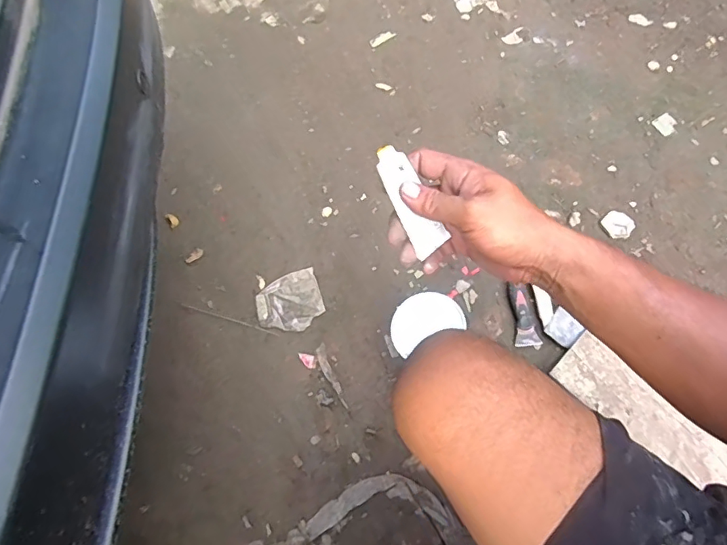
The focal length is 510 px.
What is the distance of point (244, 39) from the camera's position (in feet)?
4.326

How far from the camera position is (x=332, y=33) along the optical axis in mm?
1282

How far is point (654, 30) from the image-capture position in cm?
115.8

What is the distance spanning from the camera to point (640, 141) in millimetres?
1016

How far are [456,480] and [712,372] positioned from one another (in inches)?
8.21

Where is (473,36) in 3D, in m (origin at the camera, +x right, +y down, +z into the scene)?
(0.274, -0.588, 1.214)

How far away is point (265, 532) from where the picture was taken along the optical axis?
85.8cm

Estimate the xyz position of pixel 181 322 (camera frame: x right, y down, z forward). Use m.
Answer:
(-0.337, 0.091, 1.020)

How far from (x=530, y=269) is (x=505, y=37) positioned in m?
1.018

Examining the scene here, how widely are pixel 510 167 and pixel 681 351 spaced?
0.723 meters

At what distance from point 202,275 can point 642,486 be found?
0.878 metres

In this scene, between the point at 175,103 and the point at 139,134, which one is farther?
the point at 175,103

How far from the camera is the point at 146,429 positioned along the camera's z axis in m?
0.928

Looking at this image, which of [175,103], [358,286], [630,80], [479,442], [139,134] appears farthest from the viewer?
[175,103]

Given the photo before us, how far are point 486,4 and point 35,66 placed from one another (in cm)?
110.9

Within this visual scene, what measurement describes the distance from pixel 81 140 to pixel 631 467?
19.77 inches

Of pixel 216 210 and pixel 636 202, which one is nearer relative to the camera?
pixel 636 202

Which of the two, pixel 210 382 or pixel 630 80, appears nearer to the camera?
pixel 210 382

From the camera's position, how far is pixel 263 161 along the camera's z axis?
113.0 cm

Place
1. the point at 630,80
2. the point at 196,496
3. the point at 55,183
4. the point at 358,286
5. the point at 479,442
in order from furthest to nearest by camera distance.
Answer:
the point at 630,80 > the point at 358,286 > the point at 196,496 > the point at 55,183 > the point at 479,442

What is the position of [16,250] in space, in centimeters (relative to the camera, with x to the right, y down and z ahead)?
(-24.5, -1.8, 39.7)

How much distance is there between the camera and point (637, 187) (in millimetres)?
974

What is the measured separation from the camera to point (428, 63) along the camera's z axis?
119.6 cm
